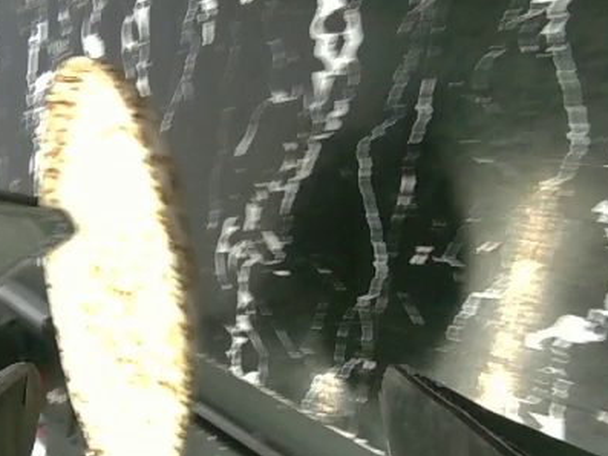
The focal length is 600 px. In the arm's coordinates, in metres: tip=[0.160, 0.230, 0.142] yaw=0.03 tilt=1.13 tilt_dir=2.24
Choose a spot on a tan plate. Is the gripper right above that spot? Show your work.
Tan plate: at (117, 279)
Where the gripper would land: (473, 334)
Error right in the picture ~ -0.095 m
Error up in the picture ~ 0.022 m
Picture right, in the arm's axes = (cos(yaw), sin(yaw)) = (cos(0.03), sin(0.03)) = (1.000, 0.030)
Picture up, in the arm's axes = (-sin(yaw), cos(yaw)) = (-0.030, 1.000)
Move = error right * picture right + error up * picture up = -0.095 * (1.000, 0.030) + 0.022 * (-0.030, 1.000) = (-0.096, 0.019) m
Goal = tip + move = (0.160, 0.230) + (-0.096, 0.019) = (0.064, 0.249) m
Distance to move = sqrt((-0.096)**2 + 0.019**2) = 0.098 m
Lined up (within 0.02 m)? 0.098 >= 0.02, so no
